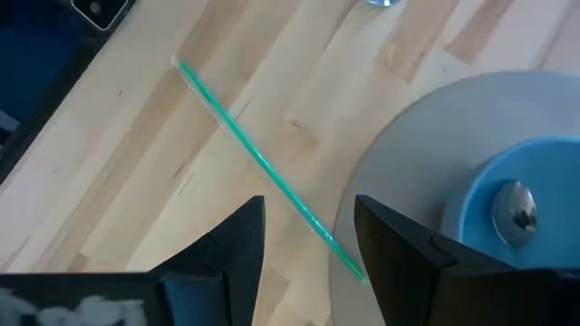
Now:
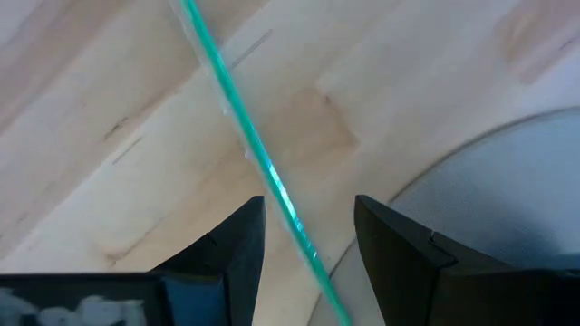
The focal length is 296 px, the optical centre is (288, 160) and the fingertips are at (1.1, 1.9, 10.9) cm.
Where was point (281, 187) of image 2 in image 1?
[282, 181]
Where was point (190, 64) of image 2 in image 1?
[213, 127]
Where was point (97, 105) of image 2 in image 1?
[166, 162]
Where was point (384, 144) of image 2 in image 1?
[335, 138]
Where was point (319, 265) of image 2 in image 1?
[322, 230]
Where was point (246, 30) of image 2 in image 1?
[240, 98]
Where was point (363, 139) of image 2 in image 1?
[322, 138]
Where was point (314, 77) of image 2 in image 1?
[283, 112]
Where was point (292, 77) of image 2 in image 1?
[270, 115]
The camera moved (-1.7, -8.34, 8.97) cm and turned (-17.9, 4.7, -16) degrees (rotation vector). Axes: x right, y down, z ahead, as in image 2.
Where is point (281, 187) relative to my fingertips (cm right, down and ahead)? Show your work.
Same point in image 1: (282, 181)
Lens distortion: small
Without the rotation = (282, 181) rotated by (17.9, -4.7, 16) degrees = (265, 82)
Parallax in y = 82 - 187 = -105 px
Pixels from centre = 82 - 160 = -78 px
Depth = (focal length * move down - pixels from centre * move ahead) / parallax = (296 * (-8.34) - (-78) * 8.97) / (-105) = (-2468.64 - (-699.66)) / (-105) = -1768.98 / (-105) = 16.8 cm
Right of the camera = (x - centre x) * depth / focal length = (281 - 288) * 16.8 / 296 = -0.4 cm
Down from the camera = (y - centre y) * depth / focal length = (187 - 160) * 16.8 / 296 = 1.5 cm
Offset = (right, down, depth) - fingertips = (-0.4, 1.5, 16.8) - (1.1, 1.9, 10.9) = (-1.5, -0.4, 5.9) cm
Between the fingers? no
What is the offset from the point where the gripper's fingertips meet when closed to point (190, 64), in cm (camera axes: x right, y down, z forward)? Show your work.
Same point in image 1: (213, 127)
Lens distortion: small
Without the rotation = (213, 127) rotated by (17.9, -4.7, 16) degrees = (205, -1)
Parallax in y = -1 - 64 = -65 px
Pixels from centre = -1 - 160 = -161 px
Depth = (focal length * move down - pixels from centre * move ahead) / parallax = (296 * (-8.34) - (-161) * 8.97) / (-65) = (-2468.64 - (-1444.17)) / (-65) = -1024.47 / (-65) = 15.8 cm
Right of the camera = (x - centre x) * depth / focal length = (190 - 288) * 15.8 / 296 = -5.2 cm
Down from the camera = (y - centre y) * depth / focal length = (64 - 160) * 15.8 / 296 = -5.1 cm
Offset = (right, down, depth) - fingertips = (-5.2, -5.1, 15.8) - (1.1, 1.9, 10.9) = (-6.3, -7.0, 4.9) cm
Between the fingers? no
